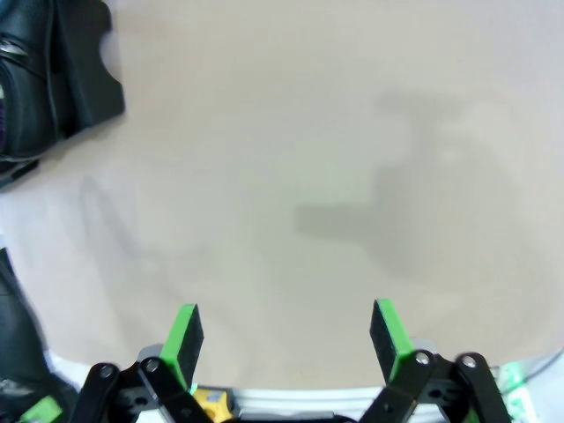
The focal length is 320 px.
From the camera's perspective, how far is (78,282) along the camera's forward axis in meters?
0.441

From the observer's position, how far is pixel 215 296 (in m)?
0.366

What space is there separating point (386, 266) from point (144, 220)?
282mm

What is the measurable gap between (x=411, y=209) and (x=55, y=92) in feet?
1.233

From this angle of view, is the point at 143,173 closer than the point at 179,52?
No

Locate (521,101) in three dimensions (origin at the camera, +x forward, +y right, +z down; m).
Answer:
(0.227, 0.226, -0.109)

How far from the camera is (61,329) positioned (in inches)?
19.62

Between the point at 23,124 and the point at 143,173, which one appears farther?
the point at 143,173

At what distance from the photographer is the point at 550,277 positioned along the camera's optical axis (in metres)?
0.252

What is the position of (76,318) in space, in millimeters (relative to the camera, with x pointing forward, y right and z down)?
(470, -365, 181)

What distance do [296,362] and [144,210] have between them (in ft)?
0.849

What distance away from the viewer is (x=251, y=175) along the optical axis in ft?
1.042

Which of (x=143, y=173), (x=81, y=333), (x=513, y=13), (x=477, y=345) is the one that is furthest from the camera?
(x=81, y=333)

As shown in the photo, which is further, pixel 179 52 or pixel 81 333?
pixel 81 333

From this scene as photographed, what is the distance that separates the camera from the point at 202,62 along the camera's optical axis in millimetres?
303

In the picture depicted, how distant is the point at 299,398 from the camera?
53.3 centimetres

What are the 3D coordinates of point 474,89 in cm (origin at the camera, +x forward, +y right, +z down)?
(23.9, 17.6, -11.7)

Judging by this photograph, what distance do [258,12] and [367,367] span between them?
0.400 m

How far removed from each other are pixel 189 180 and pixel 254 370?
24.8cm

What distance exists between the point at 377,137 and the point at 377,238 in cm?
9.6

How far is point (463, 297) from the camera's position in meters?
0.286

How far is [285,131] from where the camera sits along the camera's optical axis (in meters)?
0.298

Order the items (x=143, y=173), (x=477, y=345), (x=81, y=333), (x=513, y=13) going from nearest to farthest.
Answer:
1. (x=513, y=13)
2. (x=477, y=345)
3. (x=143, y=173)
4. (x=81, y=333)
